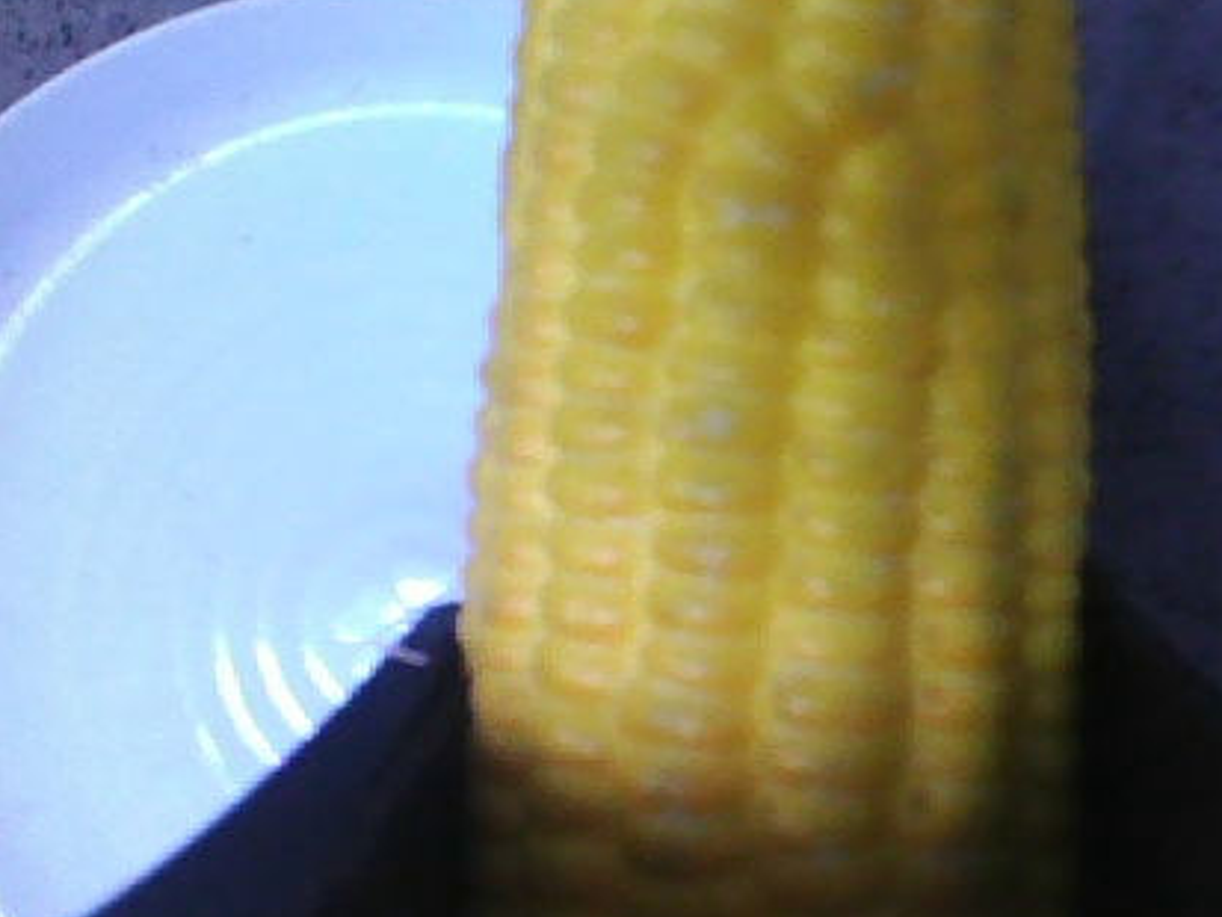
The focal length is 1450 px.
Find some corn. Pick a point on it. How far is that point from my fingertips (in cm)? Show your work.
Where the fingertips would meet: pixel (782, 705), depth ≈ 11.7 cm
Corn: pixel (785, 474), depth ≈ 8.9 cm
Ahead = object depth − fingertip depth = 8.9 − 11.7 = -2.8 cm
Right of the fingertips ≈ -0.1 cm
Down from the fingertips ≈ -2.2 cm
Total distance = √(ahead² + right² + down²) = √((-2.8)² + (-0.1)² + (-2.2)²) = 3.6 cm
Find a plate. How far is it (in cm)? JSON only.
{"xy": [146, 371], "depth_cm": 22.7}
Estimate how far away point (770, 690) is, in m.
0.087
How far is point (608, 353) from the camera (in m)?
0.092
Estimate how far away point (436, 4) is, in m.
0.212
